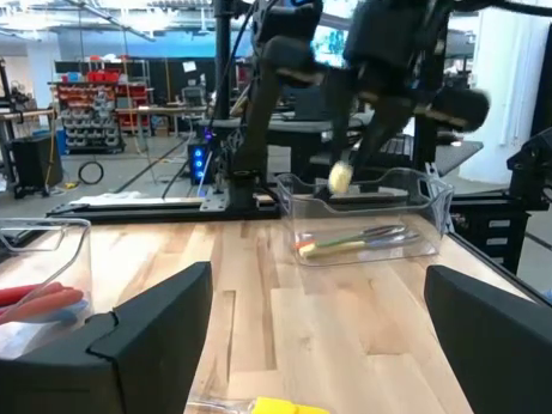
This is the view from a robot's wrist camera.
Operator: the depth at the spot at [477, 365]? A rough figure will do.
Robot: 8 centimetres or so.
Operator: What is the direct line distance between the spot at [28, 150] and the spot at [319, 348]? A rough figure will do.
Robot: It's about 372 centimetres.
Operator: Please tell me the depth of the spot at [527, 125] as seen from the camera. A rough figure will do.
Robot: Somewhere near 341 centimetres.
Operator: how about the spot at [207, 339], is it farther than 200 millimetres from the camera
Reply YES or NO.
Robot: YES.
